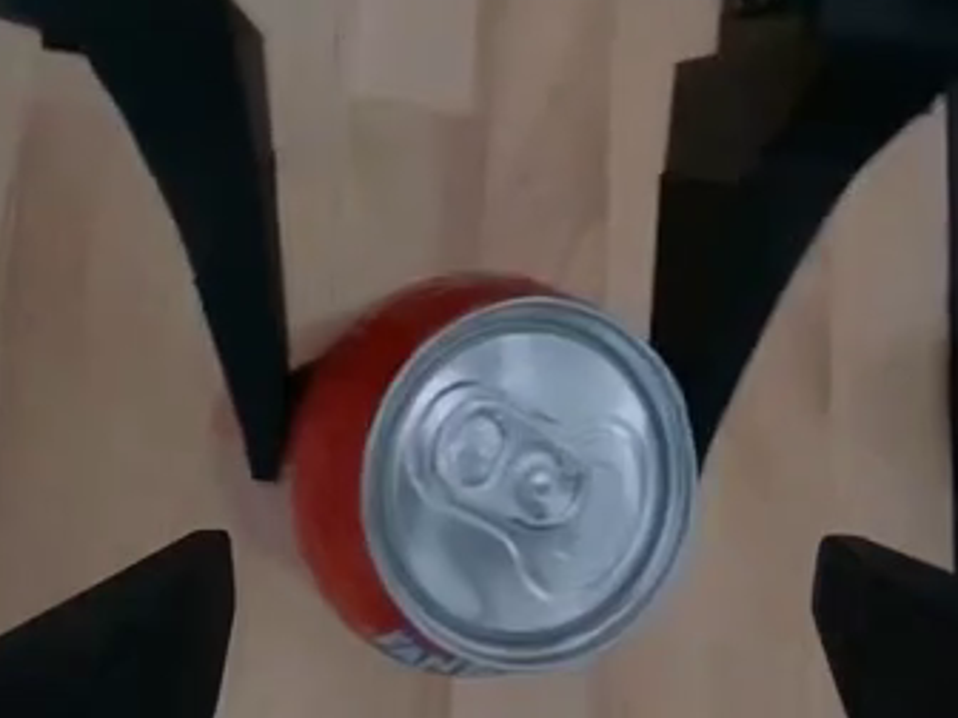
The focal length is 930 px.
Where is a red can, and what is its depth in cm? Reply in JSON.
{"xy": [491, 428], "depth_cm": 13.2}
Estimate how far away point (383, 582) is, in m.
0.128
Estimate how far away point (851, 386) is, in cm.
34.3
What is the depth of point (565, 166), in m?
0.318
